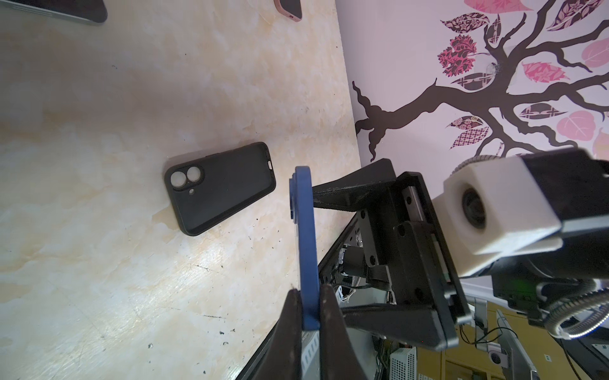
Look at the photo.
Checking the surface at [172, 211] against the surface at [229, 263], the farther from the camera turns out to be the surface at [229, 263].
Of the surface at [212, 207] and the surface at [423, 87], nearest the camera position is the surface at [212, 207].
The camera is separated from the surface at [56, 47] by 16 cm.
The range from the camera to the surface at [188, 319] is 23 cm.
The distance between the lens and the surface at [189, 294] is 23 cm.
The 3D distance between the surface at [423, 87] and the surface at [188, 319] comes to 70 cm.
